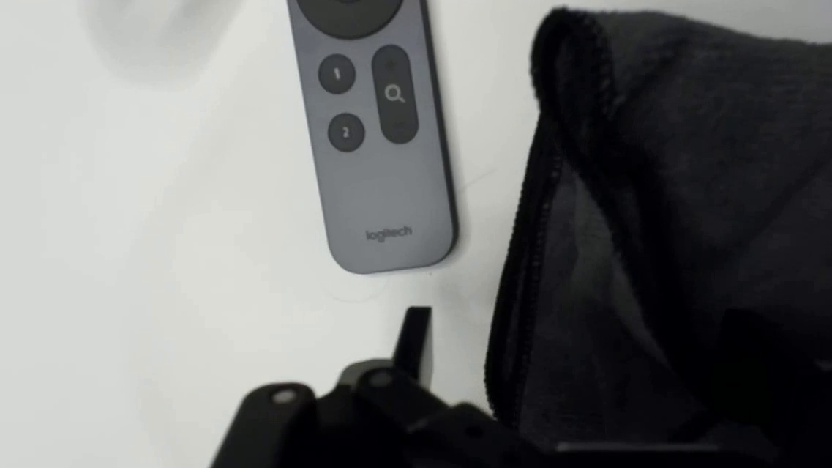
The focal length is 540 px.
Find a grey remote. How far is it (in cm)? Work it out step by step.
Position in the image: (362, 39)
Opposite edges: (310, 139), (442, 120)
Size in pixels = sqrt((442 - 310)**2 + (139 - 120)**2) = 133 px
Actual size ~ 4.8 cm
Depth = focal length * actual size / size in pixels = 540 * 4.8 / 133 = 19.5 cm
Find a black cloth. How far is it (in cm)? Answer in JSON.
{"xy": [729, 192], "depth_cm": 15.9}
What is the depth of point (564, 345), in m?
0.187
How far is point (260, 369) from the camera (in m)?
0.213
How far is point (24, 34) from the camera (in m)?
0.207
